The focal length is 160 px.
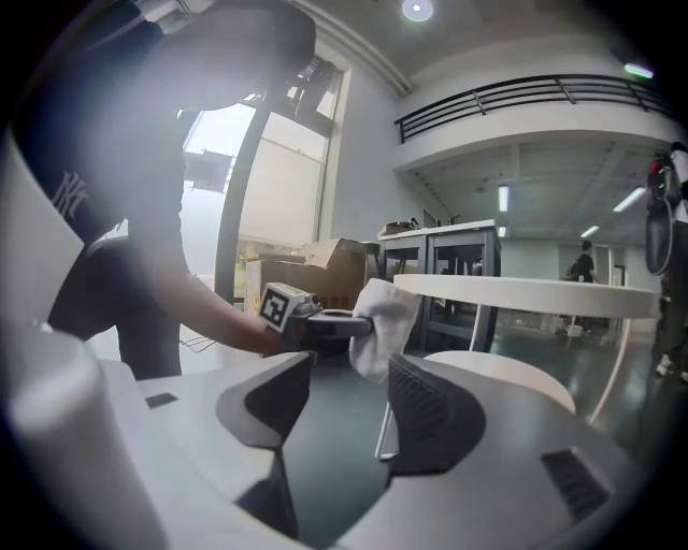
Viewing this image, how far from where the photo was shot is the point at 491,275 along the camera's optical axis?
26.51 inches

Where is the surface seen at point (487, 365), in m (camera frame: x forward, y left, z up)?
(0.417, -0.493, -0.322)

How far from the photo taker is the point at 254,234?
1.566 meters

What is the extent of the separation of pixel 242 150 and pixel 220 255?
3.787 ft

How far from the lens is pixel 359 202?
2.091m

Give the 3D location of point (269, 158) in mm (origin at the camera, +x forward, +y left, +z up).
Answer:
(1577, 938, 1394)

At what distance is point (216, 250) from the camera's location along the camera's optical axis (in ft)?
4.245

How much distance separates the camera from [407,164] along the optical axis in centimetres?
242.5

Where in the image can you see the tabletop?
(536,292)

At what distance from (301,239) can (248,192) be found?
811 millimetres

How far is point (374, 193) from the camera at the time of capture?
2.295 metres

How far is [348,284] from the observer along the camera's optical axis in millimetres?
1086

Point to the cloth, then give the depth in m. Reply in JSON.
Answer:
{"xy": [383, 312], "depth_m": 0.229}

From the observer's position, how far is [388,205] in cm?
254.3

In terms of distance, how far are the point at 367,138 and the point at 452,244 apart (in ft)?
7.894

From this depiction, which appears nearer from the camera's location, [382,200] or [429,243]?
[429,243]

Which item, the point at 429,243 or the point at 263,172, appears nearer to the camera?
the point at 429,243

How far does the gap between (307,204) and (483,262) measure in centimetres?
196.5

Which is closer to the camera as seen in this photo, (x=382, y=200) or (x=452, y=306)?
(x=452, y=306)
